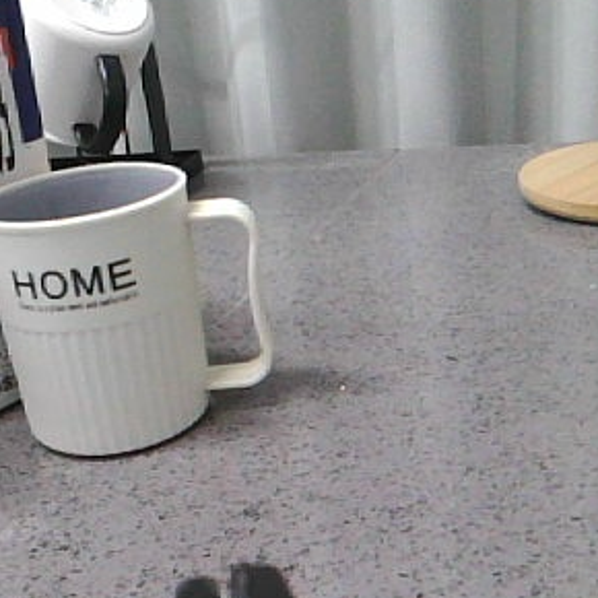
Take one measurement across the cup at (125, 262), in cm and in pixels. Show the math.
True size ~ 11.1 cm
Endpoints: (98, 166), (174, 436)
Size in the image = sqrt((174 - 98)**2 + (436 - 166)**2) = 280 px
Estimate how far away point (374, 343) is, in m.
0.458
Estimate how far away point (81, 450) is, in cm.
39.2
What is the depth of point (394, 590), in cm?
29.9
